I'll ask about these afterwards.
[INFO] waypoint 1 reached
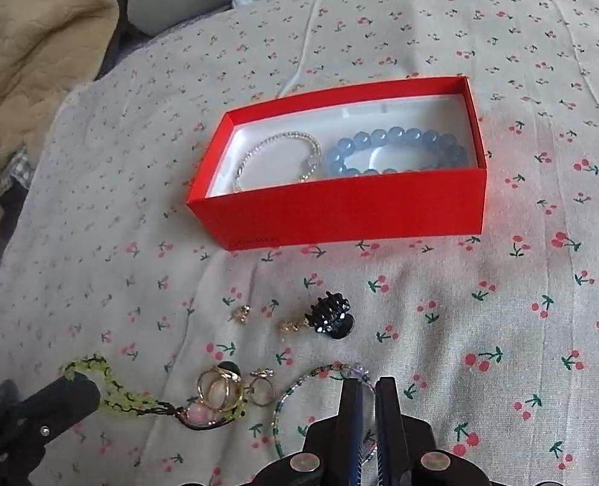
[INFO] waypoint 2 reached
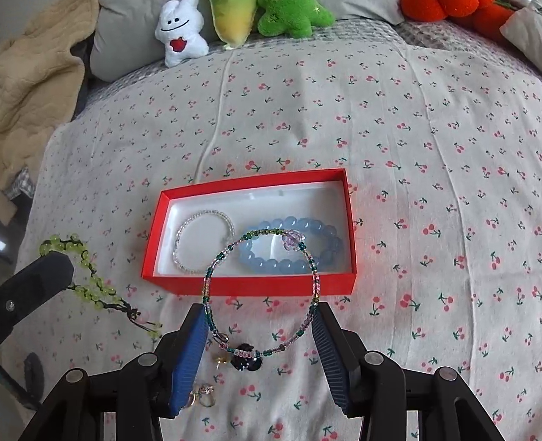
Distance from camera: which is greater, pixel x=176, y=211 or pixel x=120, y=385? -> pixel x=176, y=211
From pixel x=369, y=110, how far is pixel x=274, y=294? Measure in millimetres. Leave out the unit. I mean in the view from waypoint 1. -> 139
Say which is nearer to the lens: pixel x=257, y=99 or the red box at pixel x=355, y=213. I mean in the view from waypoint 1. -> red box at pixel x=355, y=213
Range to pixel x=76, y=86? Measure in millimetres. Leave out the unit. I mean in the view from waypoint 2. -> 570
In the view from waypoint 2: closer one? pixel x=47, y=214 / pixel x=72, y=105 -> pixel x=47, y=214
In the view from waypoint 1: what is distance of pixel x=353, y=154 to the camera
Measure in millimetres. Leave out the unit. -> 224
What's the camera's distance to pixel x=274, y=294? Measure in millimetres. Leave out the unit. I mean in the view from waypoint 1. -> 230
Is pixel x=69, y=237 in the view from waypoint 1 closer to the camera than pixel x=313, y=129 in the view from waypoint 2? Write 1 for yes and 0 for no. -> 0
